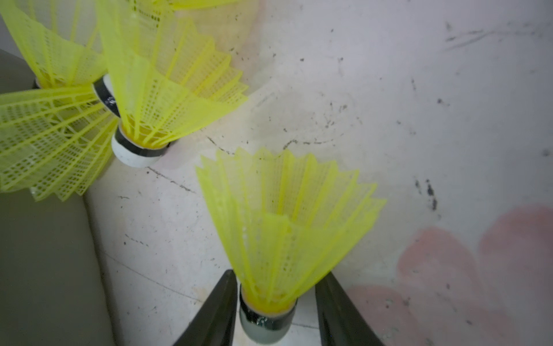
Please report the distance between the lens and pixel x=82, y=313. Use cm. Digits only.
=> 11.4
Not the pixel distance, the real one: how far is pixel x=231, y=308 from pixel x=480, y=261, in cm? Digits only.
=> 10.6
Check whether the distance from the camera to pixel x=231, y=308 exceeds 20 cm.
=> no
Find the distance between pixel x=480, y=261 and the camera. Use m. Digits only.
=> 0.080
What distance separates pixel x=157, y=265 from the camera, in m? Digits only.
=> 0.126
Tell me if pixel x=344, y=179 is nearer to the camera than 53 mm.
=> no
